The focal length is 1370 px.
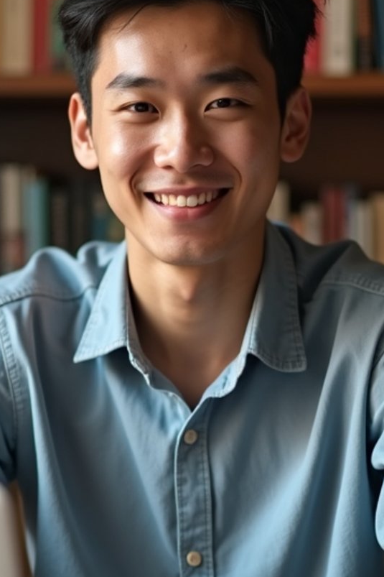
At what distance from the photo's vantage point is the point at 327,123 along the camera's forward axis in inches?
97.0

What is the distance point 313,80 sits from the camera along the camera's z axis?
2.20 m

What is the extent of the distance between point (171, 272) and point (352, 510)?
339mm

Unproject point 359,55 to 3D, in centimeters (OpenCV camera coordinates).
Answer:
(27, -38, 224)

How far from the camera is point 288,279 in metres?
1.60

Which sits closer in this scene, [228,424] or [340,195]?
[228,424]

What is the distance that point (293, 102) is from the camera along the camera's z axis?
1639 mm

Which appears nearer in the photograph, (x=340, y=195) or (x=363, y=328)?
(x=363, y=328)

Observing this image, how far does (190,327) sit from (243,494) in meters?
0.21

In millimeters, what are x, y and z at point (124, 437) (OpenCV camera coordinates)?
(-75, 166, 1522)

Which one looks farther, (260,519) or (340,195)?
(340,195)

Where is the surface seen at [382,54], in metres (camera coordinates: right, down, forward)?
(0.31, -0.38, 2.25)

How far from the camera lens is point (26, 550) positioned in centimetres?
213

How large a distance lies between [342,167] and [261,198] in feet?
3.13

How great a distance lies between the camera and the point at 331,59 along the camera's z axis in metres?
2.23

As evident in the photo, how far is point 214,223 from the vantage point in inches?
59.8

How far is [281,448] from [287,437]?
14 millimetres

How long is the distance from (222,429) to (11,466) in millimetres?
240

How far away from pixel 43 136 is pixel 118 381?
1.05 m

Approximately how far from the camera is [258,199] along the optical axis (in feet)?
5.03

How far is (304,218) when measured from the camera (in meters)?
2.32
